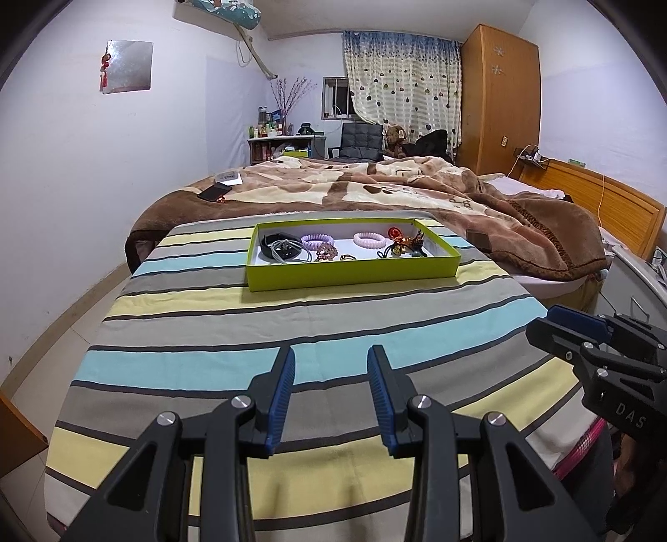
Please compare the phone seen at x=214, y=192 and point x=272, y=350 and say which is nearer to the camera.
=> That would be point x=272, y=350.
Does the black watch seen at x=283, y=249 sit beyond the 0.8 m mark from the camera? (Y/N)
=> N
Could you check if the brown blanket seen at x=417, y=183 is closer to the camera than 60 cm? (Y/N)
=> N
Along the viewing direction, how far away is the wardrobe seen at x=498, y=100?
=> 127.8 cm or so.
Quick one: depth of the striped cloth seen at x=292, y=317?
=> Around 25.6 cm.
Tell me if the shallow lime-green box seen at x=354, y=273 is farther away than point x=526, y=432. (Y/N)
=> Y
